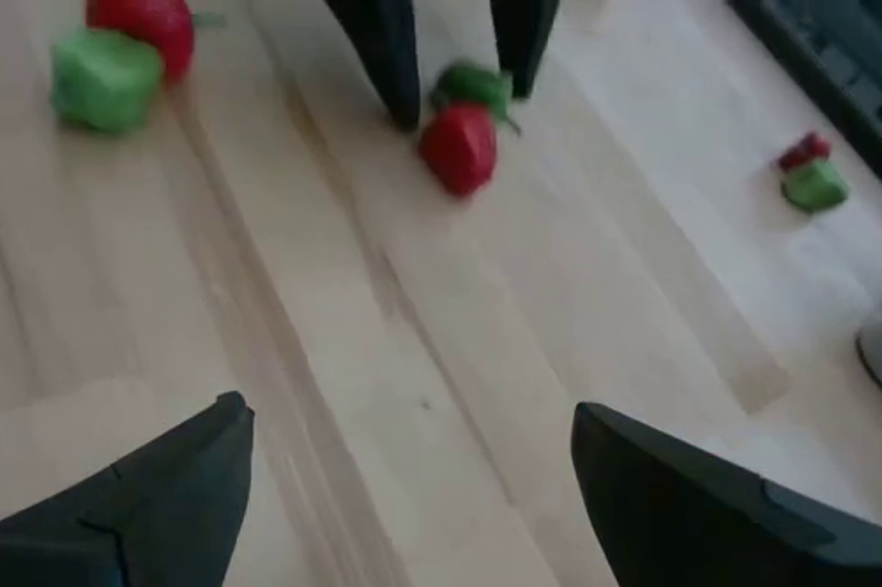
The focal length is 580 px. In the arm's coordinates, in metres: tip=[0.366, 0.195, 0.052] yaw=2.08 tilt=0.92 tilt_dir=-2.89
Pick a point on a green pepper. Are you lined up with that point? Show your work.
Green pepper: at (467, 82)
Going straight down, the gripper lands at: (330, 494)
Error right in the picture ~ 0.054 m
Error up in the picture ~ 0.184 m
Picture right, in the arm's axes = (cos(yaw), sin(yaw)) = (cos(2.08), sin(2.08)) = (-0.487, 0.873)
Picture up, in the arm's axes = (-sin(yaw), cos(yaw)) = (-0.873, -0.487)
Move = error right * picture right + error up * picture up = 0.054 * (-0.487, 0.873) + 0.184 * (-0.873, -0.487) = (-0.187, -0.042) m
Target = tip + move = (0.366, 0.195) + (-0.187, -0.042) = (0.179, 0.153) m
Length of the move = sqrt((-0.187)**2 + (-0.042)**2) = 0.192 m
Lined up (within 0.02 m)? 0.192 >= 0.02, so no
